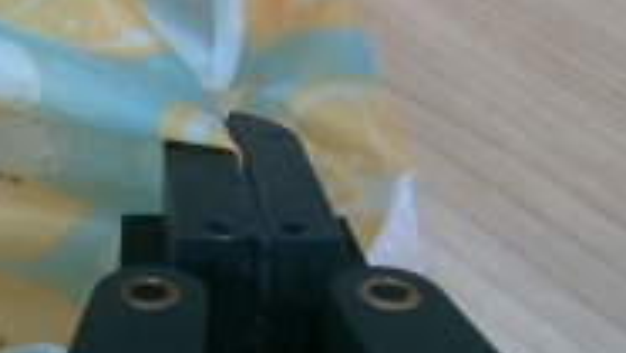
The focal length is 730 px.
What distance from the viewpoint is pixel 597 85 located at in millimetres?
174

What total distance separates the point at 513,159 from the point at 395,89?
29mm

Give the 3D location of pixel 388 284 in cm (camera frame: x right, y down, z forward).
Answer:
(0.7, 1.1, 7.6)

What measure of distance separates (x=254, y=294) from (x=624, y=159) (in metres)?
0.112

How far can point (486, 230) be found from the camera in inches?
6.26

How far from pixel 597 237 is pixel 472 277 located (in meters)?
0.026

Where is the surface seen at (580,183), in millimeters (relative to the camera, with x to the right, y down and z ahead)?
(53, 1, 164)

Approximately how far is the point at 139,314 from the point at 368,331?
0.067 feet

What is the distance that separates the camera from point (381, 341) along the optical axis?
6.7 centimetres

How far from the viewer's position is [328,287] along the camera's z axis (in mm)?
75

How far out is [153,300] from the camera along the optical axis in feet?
0.237

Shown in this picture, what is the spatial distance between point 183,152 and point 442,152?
0.082 metres

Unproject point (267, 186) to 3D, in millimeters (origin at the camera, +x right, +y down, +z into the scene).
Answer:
(-6, 1, 89)

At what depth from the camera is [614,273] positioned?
15.7 centimetres

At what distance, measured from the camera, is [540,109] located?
17.1cm

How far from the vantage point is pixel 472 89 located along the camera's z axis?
0.563ft

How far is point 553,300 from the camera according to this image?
0.506 feet

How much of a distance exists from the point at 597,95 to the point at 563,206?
0.092 ft
